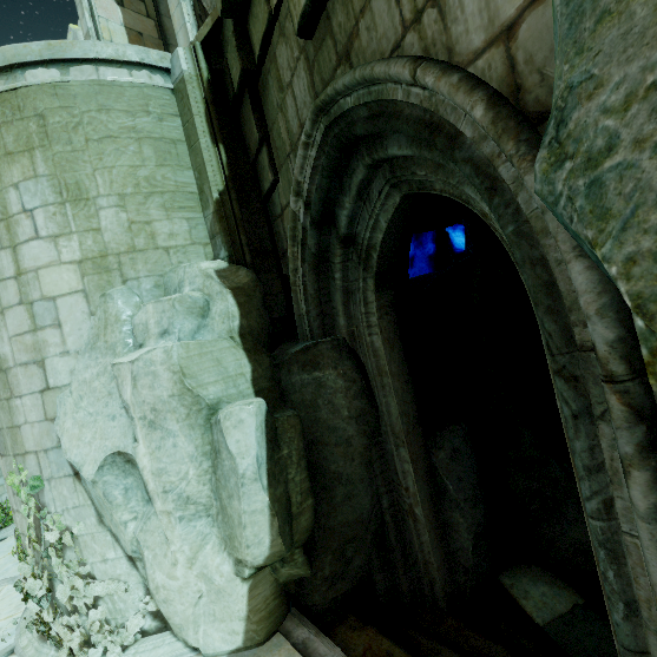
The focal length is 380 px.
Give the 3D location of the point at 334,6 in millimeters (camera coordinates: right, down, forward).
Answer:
(46, -2623, 3060)

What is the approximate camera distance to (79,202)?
16.0 feet

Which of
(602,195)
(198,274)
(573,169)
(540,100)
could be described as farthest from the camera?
(198,274)

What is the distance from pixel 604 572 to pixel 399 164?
3.33 meters

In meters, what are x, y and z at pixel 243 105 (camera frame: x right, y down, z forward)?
(-1.20, -3.14, 5.31)

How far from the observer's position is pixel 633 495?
1640mm

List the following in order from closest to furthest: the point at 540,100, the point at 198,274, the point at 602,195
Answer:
the point at 602,195 < the point at 540,100 < the point at 198,274

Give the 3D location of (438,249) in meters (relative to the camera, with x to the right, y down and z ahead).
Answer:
(3.43, -2.47, 11.82)

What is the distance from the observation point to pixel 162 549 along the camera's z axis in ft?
14.6

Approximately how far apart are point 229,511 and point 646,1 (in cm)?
475

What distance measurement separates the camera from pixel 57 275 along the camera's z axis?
15.9ft

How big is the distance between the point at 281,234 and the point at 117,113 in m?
2.68

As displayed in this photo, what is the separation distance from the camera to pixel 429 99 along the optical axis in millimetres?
2320

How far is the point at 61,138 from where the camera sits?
485 cm

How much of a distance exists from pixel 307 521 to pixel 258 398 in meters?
1.67

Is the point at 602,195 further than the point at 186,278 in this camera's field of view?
No

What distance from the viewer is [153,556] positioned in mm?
4467

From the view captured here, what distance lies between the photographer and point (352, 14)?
288cm

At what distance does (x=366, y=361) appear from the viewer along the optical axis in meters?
5.11

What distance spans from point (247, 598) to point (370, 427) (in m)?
2.50

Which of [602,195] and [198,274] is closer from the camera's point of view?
[602,195]

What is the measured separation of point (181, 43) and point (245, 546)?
9.01 metres

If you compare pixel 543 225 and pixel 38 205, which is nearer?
pixel 543 225
